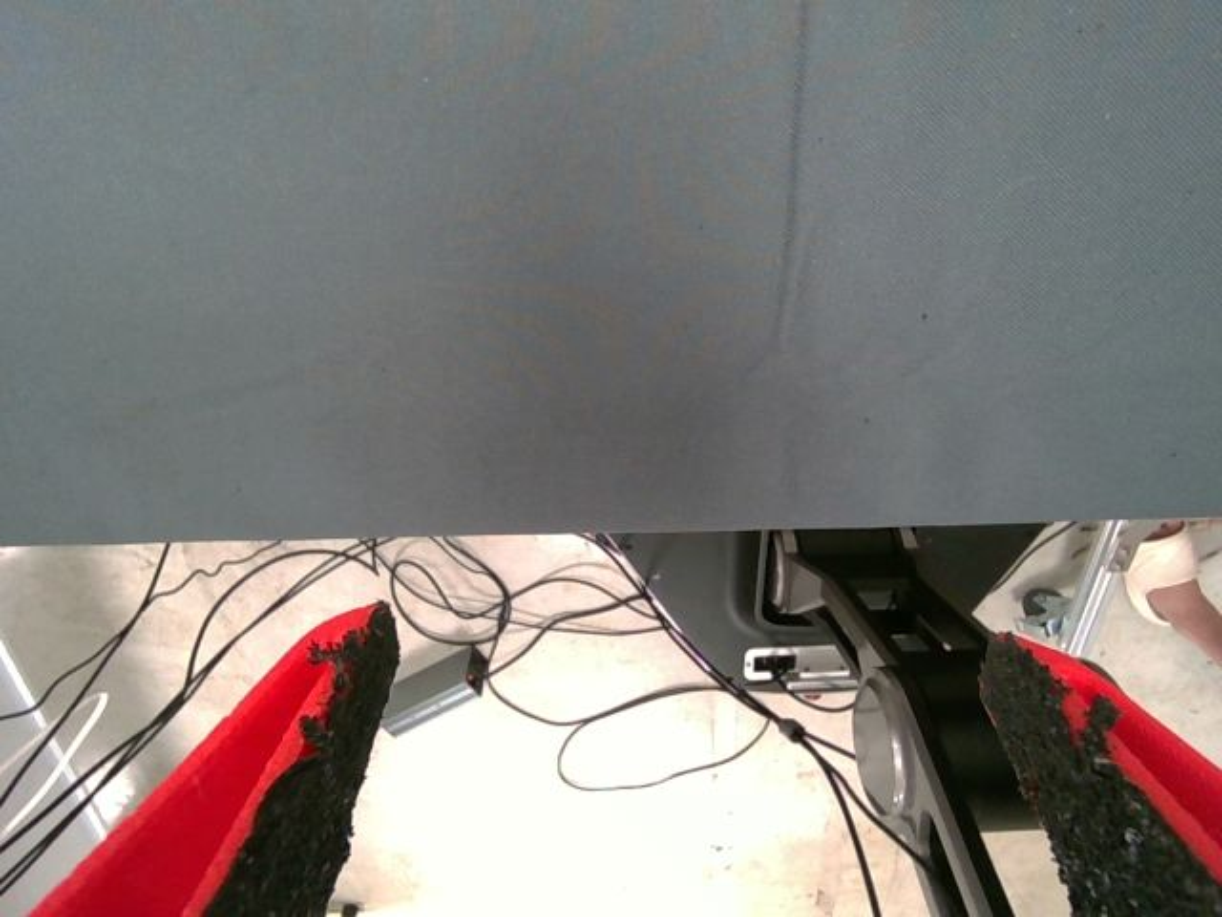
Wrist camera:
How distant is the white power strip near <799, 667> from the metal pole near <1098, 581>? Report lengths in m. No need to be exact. 0.63 m
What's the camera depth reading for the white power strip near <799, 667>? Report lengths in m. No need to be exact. 1.04 m
